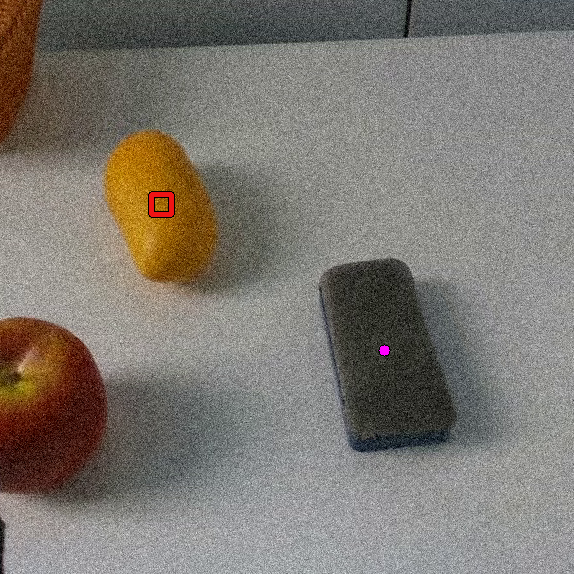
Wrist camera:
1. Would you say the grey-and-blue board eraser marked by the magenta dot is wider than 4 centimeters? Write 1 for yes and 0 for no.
1
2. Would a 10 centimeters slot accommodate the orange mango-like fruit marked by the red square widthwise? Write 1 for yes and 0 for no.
1
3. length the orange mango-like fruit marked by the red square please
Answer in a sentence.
My estimate is 10.7 centimeters.
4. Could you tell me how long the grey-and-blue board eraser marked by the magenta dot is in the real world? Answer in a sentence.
I'd guess 10.8 centimeters.
